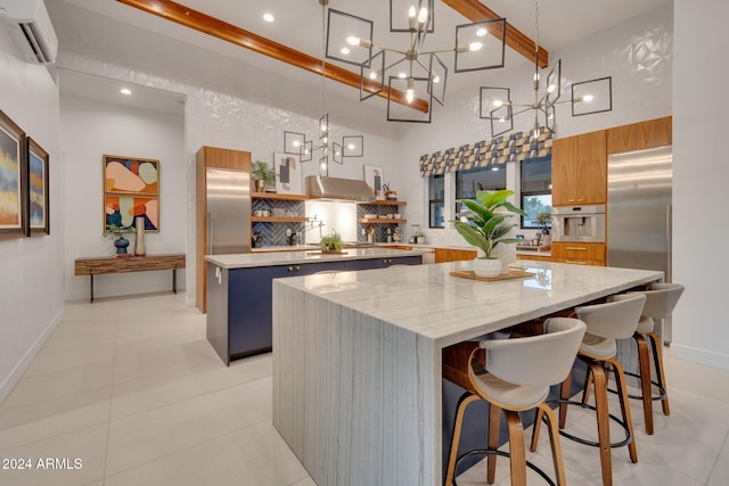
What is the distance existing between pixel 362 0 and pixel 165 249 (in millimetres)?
5267

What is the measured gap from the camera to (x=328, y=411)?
146 centimetres

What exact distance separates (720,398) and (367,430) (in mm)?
2714

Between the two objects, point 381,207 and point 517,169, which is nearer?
point 517,169

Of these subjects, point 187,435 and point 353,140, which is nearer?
point 187,435

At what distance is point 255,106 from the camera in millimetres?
5539

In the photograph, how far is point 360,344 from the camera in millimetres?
1252

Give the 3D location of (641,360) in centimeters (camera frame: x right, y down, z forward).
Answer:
(166, 70, 202)

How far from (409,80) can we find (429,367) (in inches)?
69.0

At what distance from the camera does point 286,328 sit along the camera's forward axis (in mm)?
1839

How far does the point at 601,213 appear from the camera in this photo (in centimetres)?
383

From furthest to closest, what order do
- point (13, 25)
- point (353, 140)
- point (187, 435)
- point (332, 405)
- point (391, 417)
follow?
point (353, 140) > point (13, 25) > point (187, 435) > point (332, 405) > point (391, 417)

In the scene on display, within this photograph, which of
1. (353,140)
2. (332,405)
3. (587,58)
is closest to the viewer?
(332,405)

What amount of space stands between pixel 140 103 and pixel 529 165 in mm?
6496

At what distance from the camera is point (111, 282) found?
582 centimetres

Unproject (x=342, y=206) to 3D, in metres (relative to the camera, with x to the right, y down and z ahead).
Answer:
(-0.44, -0.72, 6.66)

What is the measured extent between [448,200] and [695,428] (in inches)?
194

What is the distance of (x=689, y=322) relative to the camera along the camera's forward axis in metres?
3.00

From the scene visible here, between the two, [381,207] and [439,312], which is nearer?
[439,312]

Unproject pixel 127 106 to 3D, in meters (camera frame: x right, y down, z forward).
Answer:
(-4.11, -2.36, 5.86)

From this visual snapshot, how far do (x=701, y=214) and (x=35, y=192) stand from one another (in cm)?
585

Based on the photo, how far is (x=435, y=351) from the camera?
97 centimetres

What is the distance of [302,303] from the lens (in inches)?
65.9
